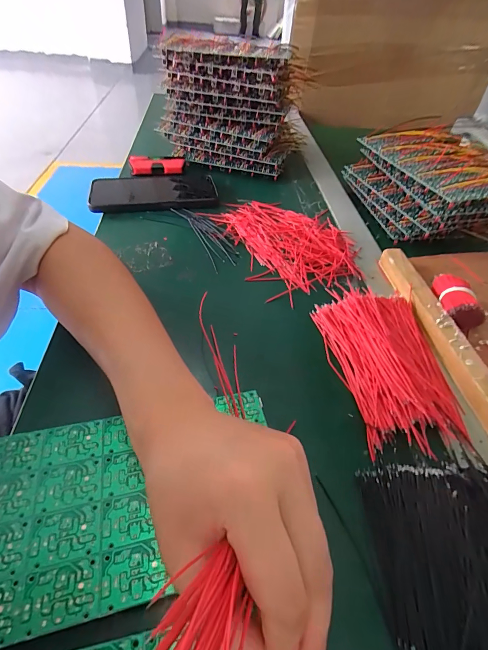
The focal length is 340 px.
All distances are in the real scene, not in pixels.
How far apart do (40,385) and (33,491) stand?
0.103 m

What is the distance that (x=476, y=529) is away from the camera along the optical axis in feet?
0.621

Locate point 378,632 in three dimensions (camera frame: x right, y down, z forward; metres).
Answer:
(0.068, 0.154, 0.170)

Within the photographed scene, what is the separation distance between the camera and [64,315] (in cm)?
26.5

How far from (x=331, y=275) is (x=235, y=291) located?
106 mm

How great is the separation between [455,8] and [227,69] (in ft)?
1.995

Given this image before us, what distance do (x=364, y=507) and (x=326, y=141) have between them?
2.818 feet

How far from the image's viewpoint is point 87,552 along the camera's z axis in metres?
0.174

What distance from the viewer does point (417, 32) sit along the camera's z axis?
72.8cm

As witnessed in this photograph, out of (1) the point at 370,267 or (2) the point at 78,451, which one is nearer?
(2) the point at 78,451

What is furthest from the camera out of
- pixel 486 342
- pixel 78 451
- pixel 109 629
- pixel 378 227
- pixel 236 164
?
pixel 236 164

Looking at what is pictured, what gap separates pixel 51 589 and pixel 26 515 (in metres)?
0.041

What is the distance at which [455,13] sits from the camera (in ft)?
2.306

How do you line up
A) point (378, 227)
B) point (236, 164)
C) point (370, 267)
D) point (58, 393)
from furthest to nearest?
1. point (236, 164)
2. point (378, 227)
3. point (370, 267)
4. point (58, 393)

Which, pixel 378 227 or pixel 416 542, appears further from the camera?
pixel 378 227

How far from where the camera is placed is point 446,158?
408mm

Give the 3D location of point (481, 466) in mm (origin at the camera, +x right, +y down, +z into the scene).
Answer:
(161, 96, 228)

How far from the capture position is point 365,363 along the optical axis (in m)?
0.274

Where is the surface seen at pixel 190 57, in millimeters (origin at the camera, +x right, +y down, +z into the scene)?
(-71, -355, 448)

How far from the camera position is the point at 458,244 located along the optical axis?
449mm

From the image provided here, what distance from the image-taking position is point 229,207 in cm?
45.0

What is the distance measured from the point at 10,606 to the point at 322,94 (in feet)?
3.460
